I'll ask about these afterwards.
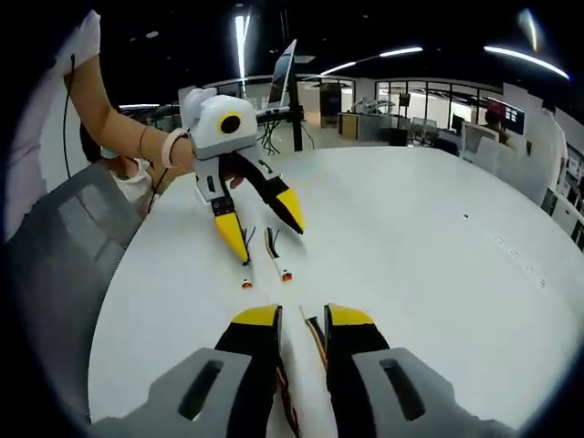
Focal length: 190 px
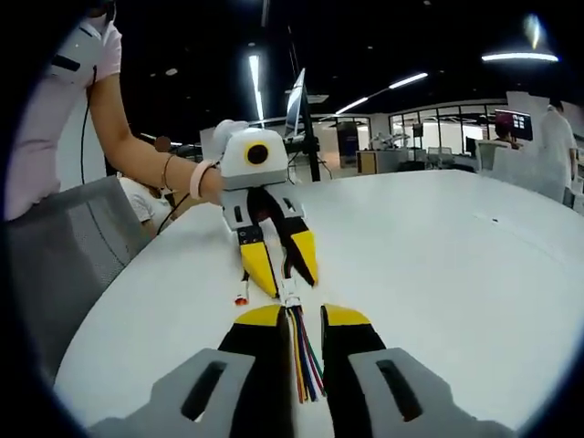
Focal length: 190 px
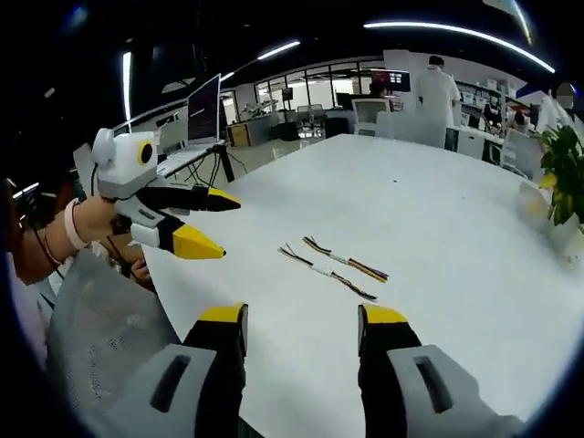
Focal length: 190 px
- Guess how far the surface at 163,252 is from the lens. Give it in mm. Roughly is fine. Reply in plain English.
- It's roughly 368mm from the lens.
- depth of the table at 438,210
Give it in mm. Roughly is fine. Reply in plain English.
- Somewhere near 358mm.
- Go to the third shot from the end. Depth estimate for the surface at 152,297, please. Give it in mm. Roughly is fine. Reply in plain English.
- 160mm.
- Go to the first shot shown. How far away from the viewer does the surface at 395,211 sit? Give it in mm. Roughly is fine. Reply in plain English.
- It's about 288mm away.
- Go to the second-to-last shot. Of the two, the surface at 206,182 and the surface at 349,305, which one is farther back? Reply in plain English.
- The surface at 206,182, by depth.
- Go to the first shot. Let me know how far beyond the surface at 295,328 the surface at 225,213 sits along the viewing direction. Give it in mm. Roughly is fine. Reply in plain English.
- Looks like 47mm.
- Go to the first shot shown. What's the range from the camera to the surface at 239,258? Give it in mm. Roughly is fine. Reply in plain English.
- Looks like 215mm.
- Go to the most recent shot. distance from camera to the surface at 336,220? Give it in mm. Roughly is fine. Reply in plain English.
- Around 383mm.
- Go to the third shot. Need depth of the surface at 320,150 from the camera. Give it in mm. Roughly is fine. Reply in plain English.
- 843mm from the camera.
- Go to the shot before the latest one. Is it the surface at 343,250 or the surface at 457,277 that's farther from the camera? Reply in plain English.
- The surface at 343,250 is deeper.
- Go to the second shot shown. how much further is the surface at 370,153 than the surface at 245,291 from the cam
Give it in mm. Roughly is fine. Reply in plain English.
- Close to 4345mm.
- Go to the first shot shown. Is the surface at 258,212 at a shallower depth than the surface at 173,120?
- yep
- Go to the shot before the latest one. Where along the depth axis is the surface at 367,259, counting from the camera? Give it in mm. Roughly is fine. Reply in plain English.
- About 186mm from the camera.
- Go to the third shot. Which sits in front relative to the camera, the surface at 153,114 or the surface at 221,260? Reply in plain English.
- The nearer one is the surface at 221,260.
